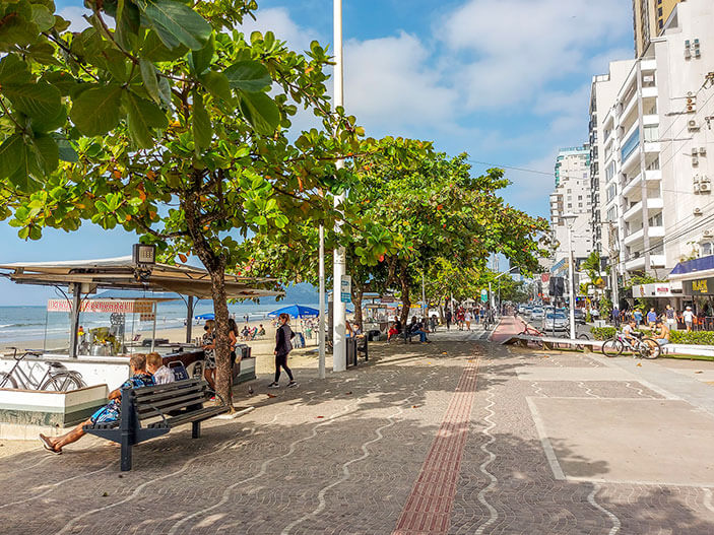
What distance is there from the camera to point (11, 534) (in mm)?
4232

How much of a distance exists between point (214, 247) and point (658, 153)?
44592mm

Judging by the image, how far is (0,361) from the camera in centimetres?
983

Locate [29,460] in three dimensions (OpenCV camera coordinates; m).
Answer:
(-3.74, 2.21, 6.51)

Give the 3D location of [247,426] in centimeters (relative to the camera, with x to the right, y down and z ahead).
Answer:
(-159, 231, 818)

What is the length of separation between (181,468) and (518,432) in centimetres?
424

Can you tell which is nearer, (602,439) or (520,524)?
(520,524)

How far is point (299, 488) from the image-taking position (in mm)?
5282

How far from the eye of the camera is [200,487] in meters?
5.35

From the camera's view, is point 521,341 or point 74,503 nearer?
point 74,503

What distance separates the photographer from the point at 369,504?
485 cm

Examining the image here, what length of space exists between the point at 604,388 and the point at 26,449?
9.95 m

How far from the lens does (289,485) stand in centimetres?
537

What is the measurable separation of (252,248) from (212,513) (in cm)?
1188

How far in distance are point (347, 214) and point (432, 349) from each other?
16000mm

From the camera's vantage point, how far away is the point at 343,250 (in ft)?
49.9

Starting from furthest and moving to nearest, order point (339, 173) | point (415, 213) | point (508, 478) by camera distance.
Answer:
point (415, 213), point (339, 173), point (508, 478)

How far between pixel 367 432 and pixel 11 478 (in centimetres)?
408

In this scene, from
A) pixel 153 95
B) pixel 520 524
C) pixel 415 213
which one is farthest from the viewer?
pixel 415 213

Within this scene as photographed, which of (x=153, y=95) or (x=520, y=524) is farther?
(x=520, y=524)

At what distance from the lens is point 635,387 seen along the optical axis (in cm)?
1121

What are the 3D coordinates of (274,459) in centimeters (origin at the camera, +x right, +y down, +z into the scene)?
(-92, 215, 633)

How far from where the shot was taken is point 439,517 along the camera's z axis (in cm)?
453
